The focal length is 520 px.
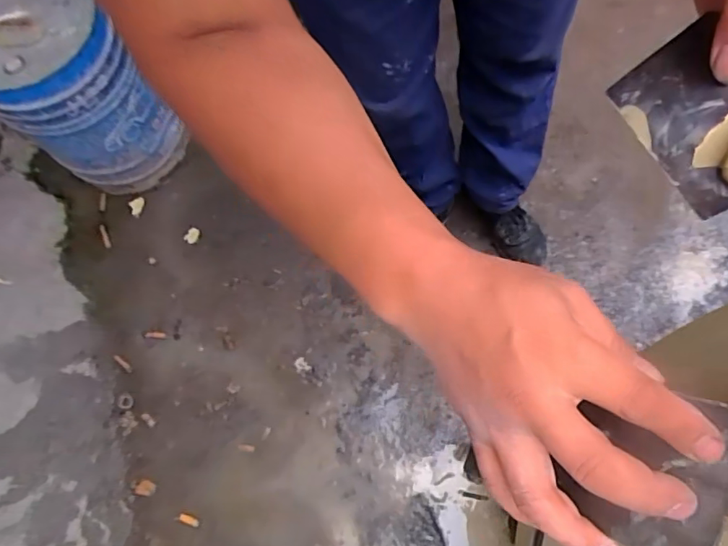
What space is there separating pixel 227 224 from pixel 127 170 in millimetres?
232

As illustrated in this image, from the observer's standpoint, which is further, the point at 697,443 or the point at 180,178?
the point at 180,178

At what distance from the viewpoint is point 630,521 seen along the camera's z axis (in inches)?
8.56

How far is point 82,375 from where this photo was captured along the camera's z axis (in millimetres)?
1180

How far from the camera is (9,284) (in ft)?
4.039

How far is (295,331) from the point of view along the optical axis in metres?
1.122

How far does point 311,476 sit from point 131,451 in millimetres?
374

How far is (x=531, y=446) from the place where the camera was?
0.224m

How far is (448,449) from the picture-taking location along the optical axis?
3.232ft

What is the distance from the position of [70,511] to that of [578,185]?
124.2cm

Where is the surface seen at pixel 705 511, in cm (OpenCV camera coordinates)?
(14.8, 10.3, 20.1)

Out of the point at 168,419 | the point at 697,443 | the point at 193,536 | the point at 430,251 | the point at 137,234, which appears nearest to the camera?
the point at 697,443

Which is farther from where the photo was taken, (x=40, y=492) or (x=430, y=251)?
(x=40, y=492)

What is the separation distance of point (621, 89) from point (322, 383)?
85.4cm

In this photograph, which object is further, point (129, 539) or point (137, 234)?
point (137, 234)

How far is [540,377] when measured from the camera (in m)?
0.208

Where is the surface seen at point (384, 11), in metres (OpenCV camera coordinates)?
(0.028, -0.288, 0.603)

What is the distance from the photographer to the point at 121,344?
119.3 cm

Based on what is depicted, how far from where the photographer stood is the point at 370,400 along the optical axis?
102.9 cm

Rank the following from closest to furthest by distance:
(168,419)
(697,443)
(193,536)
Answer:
(697,443)
(193,536)
(168,419)

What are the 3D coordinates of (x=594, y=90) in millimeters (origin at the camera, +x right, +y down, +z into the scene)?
(561, -440, 1223)

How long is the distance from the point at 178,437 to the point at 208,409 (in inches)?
3.04

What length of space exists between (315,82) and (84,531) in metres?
1.085
